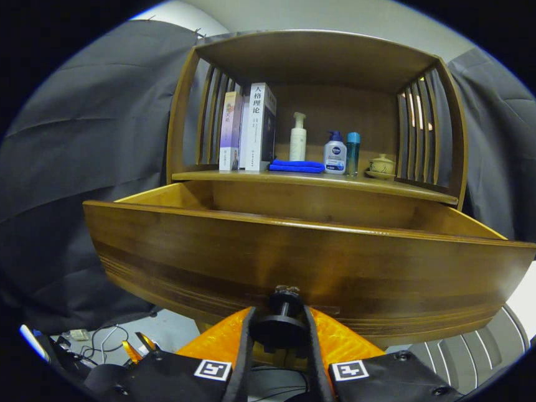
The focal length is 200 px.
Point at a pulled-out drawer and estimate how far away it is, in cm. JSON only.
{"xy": [391, 261], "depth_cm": 12.0}
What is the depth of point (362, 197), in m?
0.385
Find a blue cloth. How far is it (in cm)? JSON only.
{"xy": [281, 166], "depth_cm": 47.0}
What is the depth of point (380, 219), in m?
0.395
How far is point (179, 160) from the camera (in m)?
0.350
